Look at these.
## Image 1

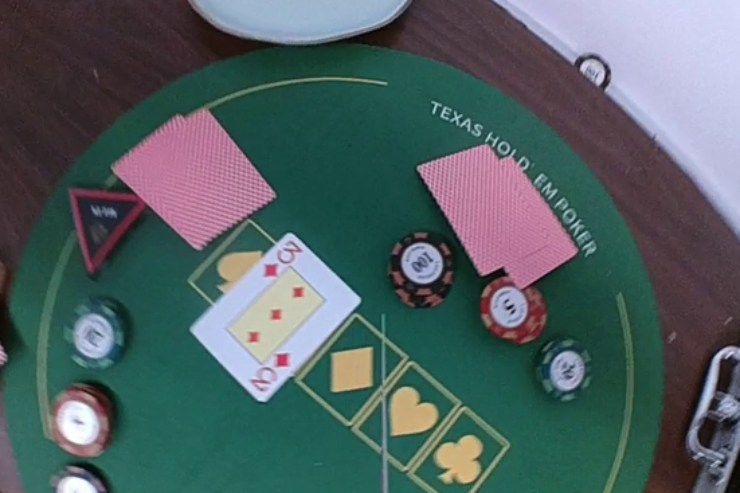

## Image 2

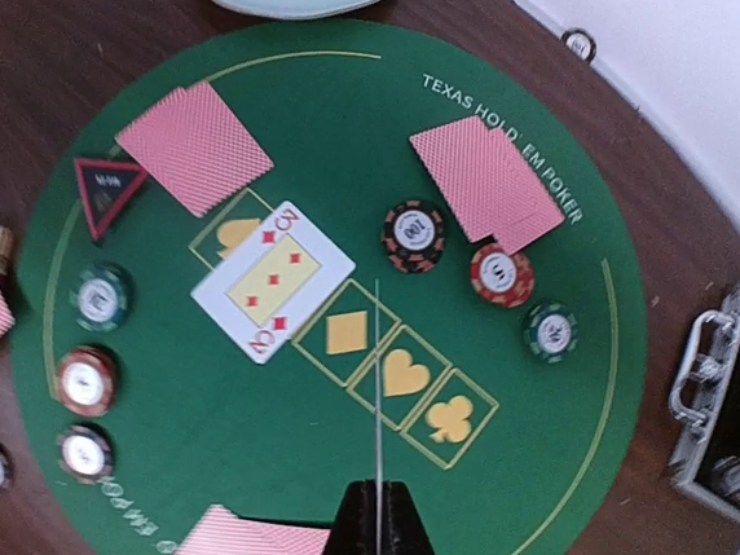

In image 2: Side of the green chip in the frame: right.
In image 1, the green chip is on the right.
